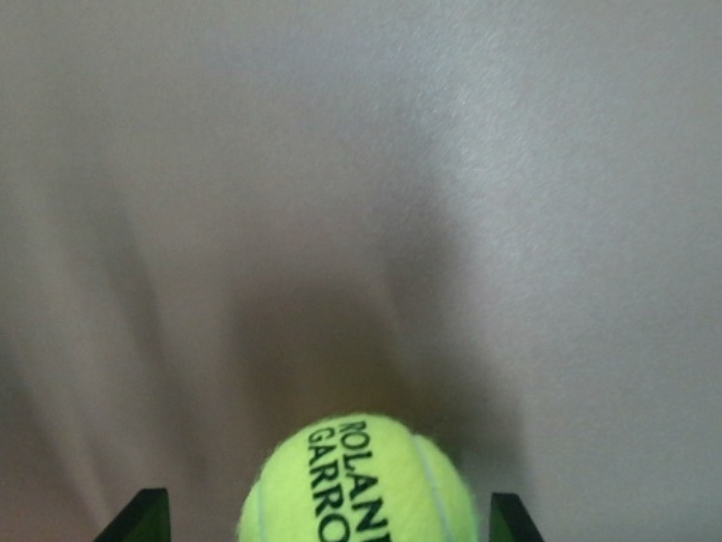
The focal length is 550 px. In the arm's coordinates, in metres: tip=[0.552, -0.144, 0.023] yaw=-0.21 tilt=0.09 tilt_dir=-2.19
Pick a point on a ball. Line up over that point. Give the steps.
Ball: at (356, 534)
Spot straight below the gripper: (334, 506)
Offset right in the image: about 0.009 m
Offset up in the image: about 0.014 m, ignoring height (the point only appears below the landing spot because of the viewpoint)
Image right, in the arm's axes = (cos(yaw), sin(yaw)) = (cos(-0.21), sin(-0.21)) = (0.978, -0.208)
Image up, in the arm's axes = (-sin(yaw), cos(yaw)) = (0.208, 0.978)
Move = offset right * image right + offset up * image up = 0.009 * (0.978, -0.208) + 0.014 * (0.208, 0.978) = (0.012, 0.012) m
New position = tip + move = (0.552, -0.144) + (0.012, 0.012) = (0.564, -0.132) m
Length of the move = sqrt(0.012^2 + 0.012^2) = 0.017 m
Already lined up (within 0.02 m)? 0.017 < 0.02, so yes
